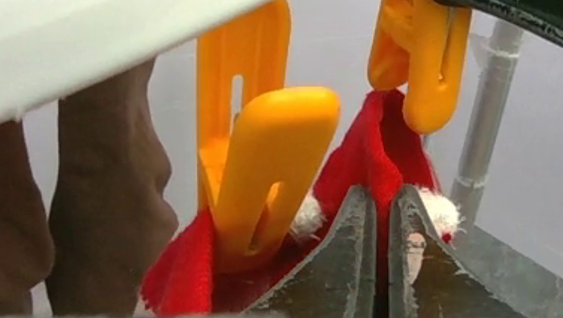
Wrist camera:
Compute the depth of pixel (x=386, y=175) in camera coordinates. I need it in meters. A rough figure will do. 0.14 m
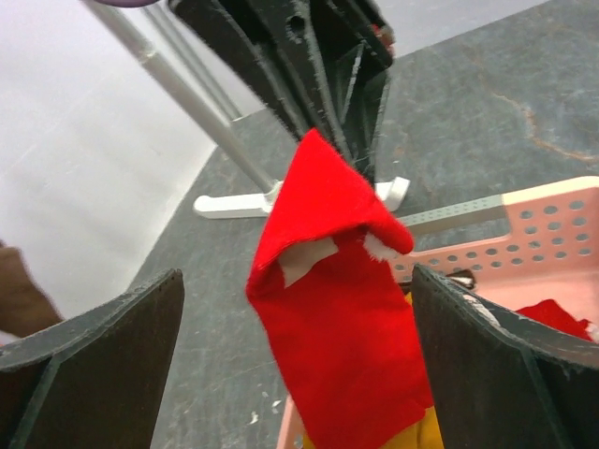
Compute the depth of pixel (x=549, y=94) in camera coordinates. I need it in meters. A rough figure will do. 0.44 m
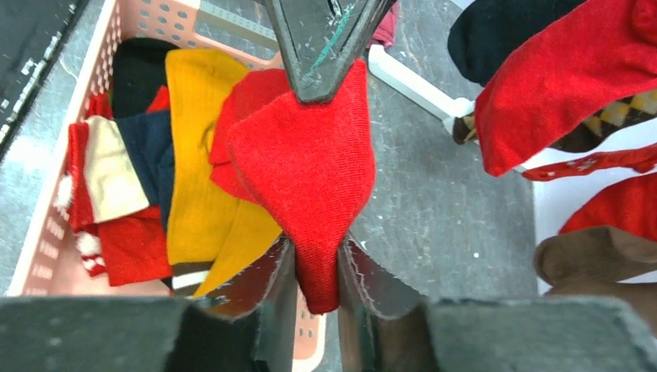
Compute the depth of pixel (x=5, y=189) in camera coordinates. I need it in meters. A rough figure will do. 0.28 m
